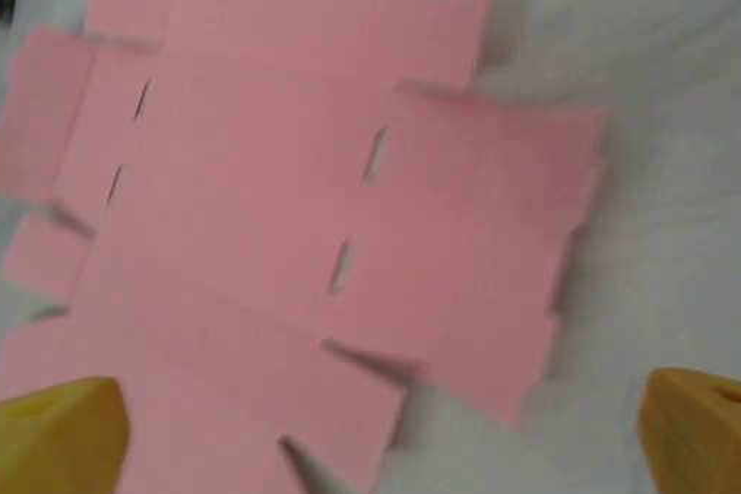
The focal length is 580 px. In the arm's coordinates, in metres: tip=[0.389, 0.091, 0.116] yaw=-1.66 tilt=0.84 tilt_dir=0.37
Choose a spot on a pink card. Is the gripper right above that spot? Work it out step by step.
Pink card: at (385, 34)
Going straight down, the gripper lands at: (527, 376)
Error right in the picture ~ -0.046 m
Error up in the picture ~ 0.131 m
Picture right, in the arm's axes = (cos(yaw), sin(yaw)) = (cos(-1.66), sin(-1.66)) = (-0.089, -0.996)
Picture up, in the arm's axes = (-sin(yaw), cos(yaw)) = (0.996, -0.089)
Move = error right * picture right + error up * picture up = -0.046 * (-0.089, -0.996) + 0.131 * (0.996, -0.089) = (0.135, 0.034) m
Target = tip + move = (0.389, 0.091) + (0.135, 0.034) = (0.524, 0.125) m
Length of the move = sqrt(0.135**2 + 0.034**2) = 0.139 m
Lined up (within 0.02 m)? 0.139 >= 0.02, so no
